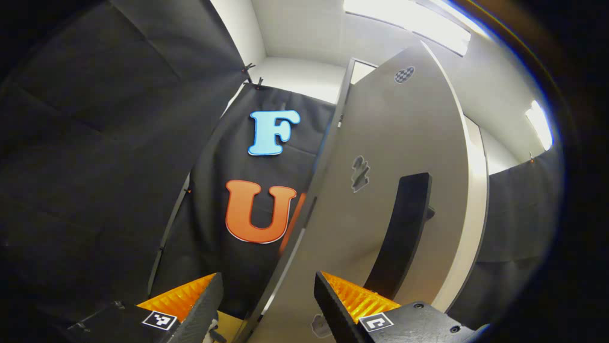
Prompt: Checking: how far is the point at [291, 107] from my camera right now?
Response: 115.2 cm

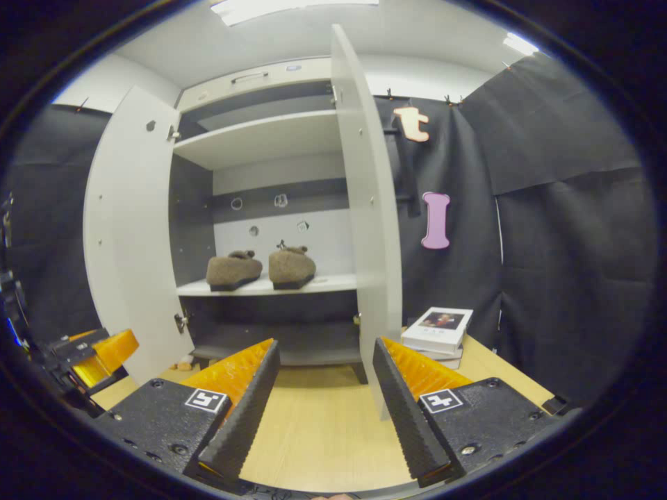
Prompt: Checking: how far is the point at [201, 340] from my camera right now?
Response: 50.8 cm

